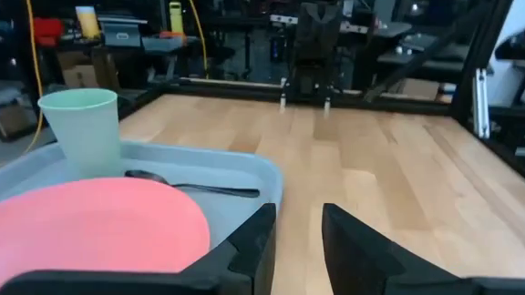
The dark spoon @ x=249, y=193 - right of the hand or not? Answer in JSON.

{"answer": false}

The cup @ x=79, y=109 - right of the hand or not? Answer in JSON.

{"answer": false}

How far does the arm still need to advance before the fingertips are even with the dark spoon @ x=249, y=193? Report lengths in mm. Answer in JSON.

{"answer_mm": 260}

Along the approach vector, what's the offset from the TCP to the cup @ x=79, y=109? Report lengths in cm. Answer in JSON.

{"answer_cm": 23}

